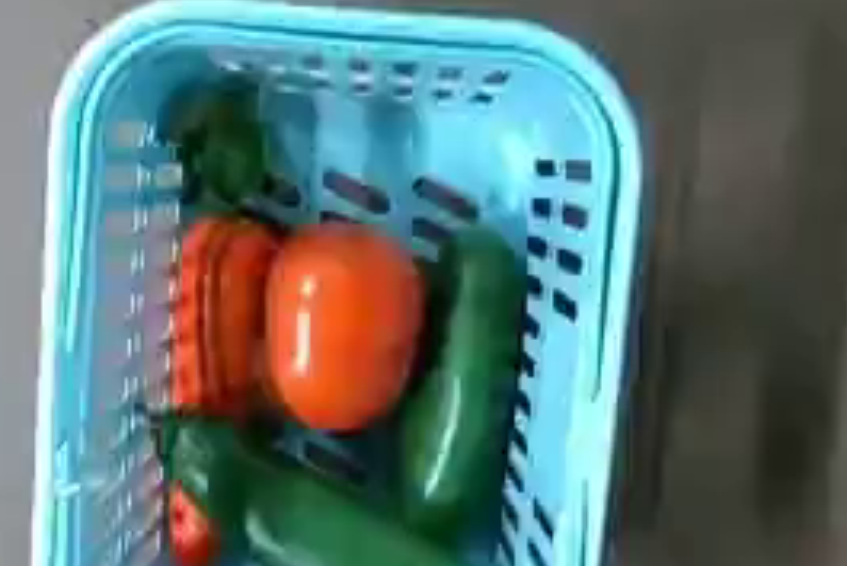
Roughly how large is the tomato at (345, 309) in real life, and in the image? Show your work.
Physical size ≈ 8.7 cm
Opposite edges: (338, 433), (350, 226)
Apparent size = √((350 − 338)² + (433 − 226)²) = 207 px
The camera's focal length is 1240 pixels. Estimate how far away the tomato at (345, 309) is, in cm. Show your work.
Distance = focal length × physical size / apparent size = 1240 × 8.7 / 207 = 52.1 cm
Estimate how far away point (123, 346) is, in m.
0.48
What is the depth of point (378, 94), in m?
0.53
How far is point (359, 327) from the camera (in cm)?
50.4
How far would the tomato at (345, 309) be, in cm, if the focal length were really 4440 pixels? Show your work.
Distance = focal length × physical size / apparent size = 4440 × 8.7 / 207 = 186.6 cm
